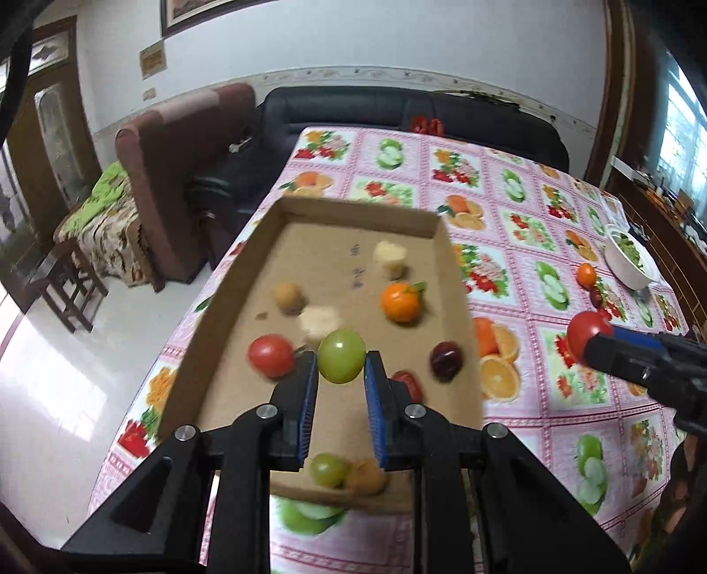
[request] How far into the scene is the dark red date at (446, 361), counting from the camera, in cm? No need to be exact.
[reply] Roughly 19 cm from the viewpoint.
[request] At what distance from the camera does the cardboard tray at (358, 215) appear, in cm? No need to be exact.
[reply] The camera is 33 cm from the cardboard tray at (358, 215).
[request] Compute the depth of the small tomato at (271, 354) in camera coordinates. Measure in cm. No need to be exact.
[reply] 18 cm from the camera.
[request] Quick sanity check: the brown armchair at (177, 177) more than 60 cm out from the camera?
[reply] Yep.
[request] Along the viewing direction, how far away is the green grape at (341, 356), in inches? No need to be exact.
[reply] Somewhere near 4 in.
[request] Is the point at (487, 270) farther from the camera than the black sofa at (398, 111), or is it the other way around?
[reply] The black sofa at (398, 111) is the more distant one.
